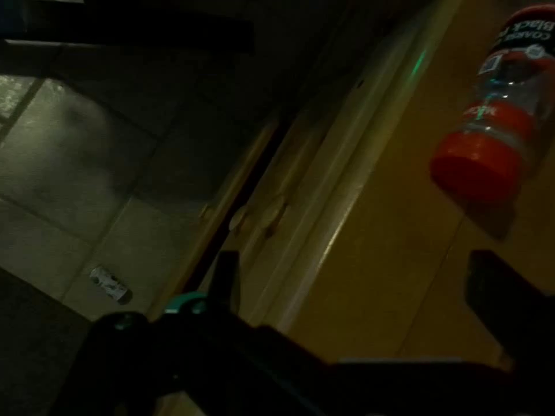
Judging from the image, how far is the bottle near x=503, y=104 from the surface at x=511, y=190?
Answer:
roughly 5.4 centimeters
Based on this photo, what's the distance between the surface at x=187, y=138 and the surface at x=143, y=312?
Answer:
Roughly 44.5 centimeters.
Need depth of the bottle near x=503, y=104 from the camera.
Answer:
About 26.7 centimeters.
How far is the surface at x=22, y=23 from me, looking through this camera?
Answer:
Looks like 87.7 centimeters.
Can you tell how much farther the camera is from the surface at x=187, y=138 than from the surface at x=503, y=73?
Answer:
Approximately 80.4 centimeters.
